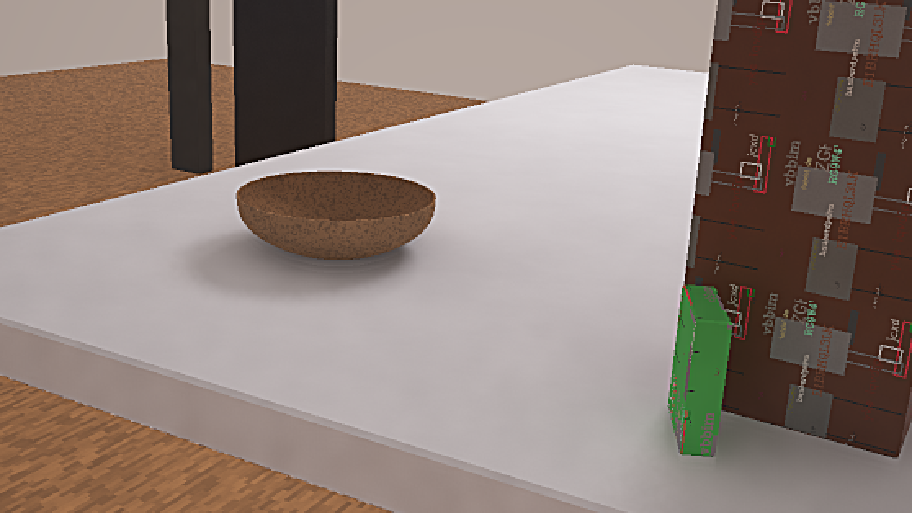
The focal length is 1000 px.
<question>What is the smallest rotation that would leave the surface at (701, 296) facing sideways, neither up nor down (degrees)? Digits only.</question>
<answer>90</answer>
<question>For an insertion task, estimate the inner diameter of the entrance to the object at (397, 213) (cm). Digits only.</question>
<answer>11</answer>
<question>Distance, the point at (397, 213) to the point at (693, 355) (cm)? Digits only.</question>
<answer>30</answer>
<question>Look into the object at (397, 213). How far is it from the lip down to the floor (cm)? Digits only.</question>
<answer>3</answer>
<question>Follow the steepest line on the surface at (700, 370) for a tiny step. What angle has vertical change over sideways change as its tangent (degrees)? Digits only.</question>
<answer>90</answer>
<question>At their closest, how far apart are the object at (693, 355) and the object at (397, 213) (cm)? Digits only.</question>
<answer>19</answer>
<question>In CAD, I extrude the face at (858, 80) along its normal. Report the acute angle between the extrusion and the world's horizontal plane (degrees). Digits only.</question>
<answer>0</answer>
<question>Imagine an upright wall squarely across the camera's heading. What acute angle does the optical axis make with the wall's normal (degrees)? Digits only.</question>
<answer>18</answer>
